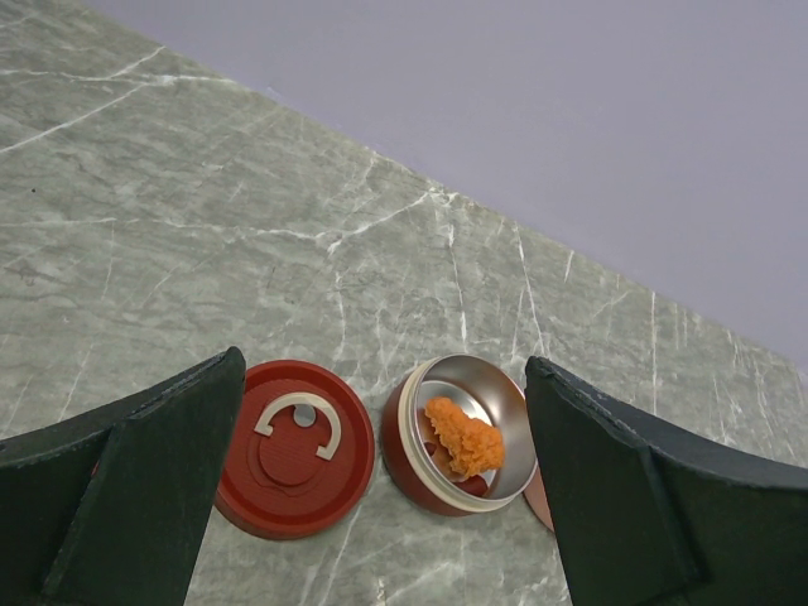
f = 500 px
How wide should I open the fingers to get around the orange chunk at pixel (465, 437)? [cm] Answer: About 3.9 centimeters.
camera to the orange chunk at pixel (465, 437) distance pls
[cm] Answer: About 36.7 centimeters.
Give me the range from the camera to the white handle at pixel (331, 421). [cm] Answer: About 33.7 centimeters.
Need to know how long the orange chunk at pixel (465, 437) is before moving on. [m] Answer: About 0.061 meters.
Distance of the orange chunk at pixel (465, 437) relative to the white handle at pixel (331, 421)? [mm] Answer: About 102 millimeters.
